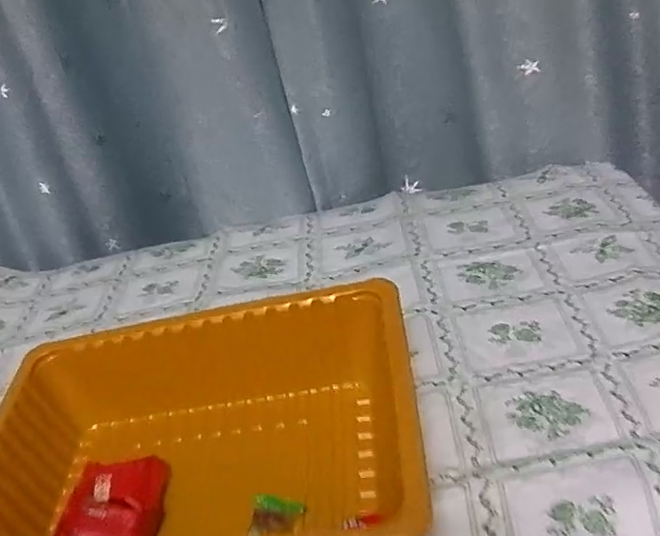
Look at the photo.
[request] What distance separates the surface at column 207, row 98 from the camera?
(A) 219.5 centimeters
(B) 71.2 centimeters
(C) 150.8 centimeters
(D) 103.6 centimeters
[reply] (B) 71.2 centimeters
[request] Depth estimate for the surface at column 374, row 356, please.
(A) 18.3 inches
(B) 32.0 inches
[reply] (A) 18.3 inches
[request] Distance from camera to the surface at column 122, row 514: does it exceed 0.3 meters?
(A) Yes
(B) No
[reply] (A) Yes
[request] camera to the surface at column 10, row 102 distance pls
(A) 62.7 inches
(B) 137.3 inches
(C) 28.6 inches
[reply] (C) 28.6 inches
